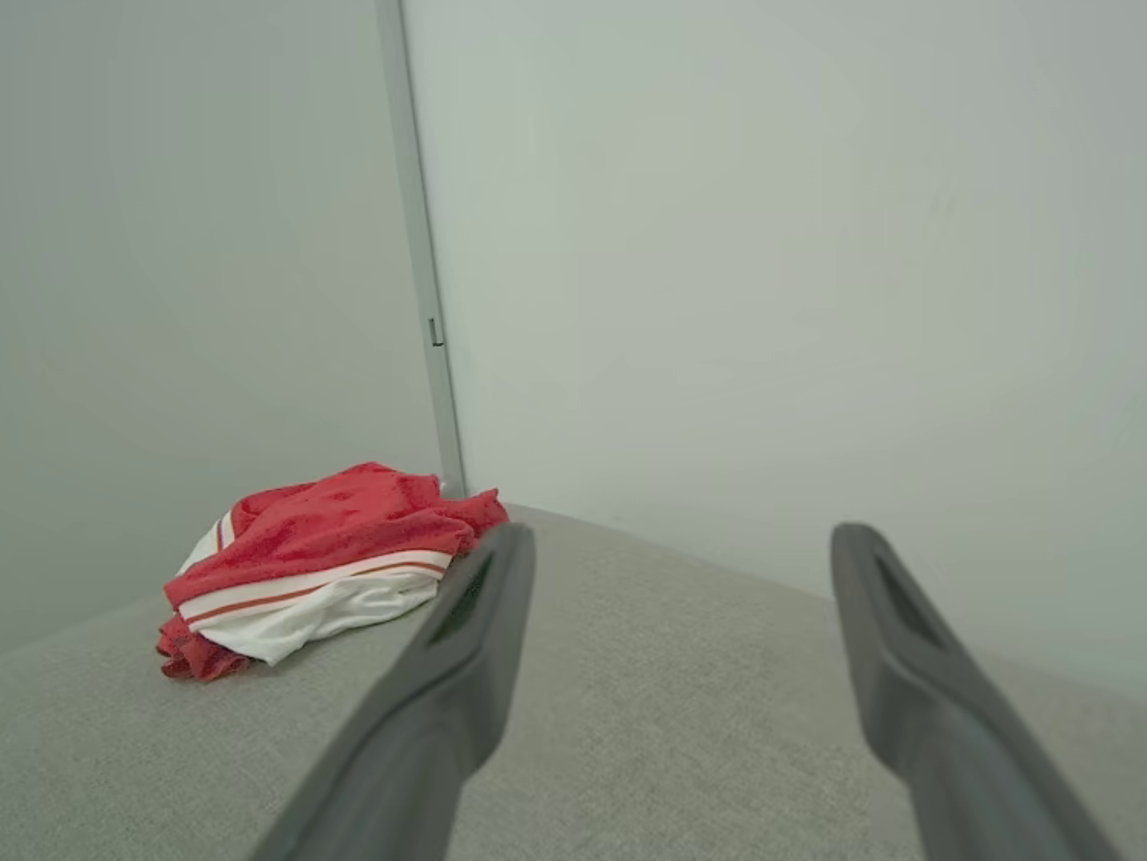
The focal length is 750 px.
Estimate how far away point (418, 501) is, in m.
0.518
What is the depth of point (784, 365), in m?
0.681
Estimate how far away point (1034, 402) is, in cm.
55.4
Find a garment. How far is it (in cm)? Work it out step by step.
Position in the image: (317, 561)
Endpoints: (174, 613), (494, 490)
Size in the image = √((494 - 174)² + (613 - 490)²) = 343 px
Actual size ≈ 22.3 cm
Distance = focal length · actual size / size in the image = 750 · 22.3 / 343 = 48.8 cm
